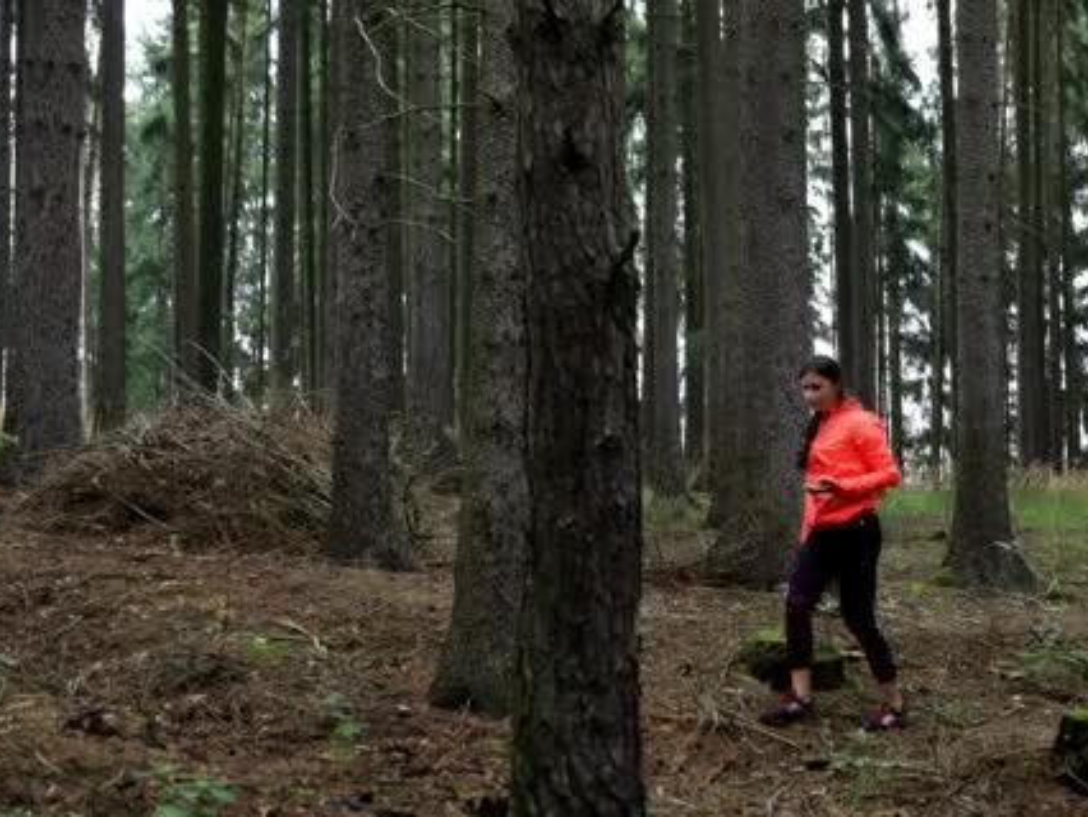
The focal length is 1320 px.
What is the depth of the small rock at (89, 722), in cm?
517.4
